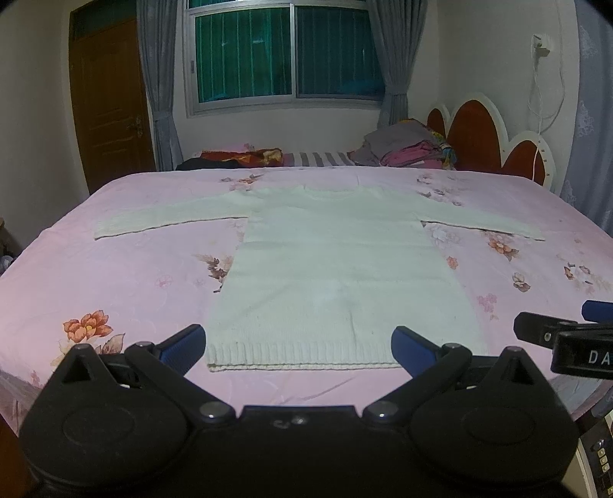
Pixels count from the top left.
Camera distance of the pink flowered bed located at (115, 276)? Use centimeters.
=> ~42.3 cm
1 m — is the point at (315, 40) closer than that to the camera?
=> no
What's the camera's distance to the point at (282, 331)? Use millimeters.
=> ~331 mm
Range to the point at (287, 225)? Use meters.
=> ~0.554 m
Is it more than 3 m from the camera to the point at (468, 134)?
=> no
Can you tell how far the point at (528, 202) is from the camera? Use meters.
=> ~0.708 m
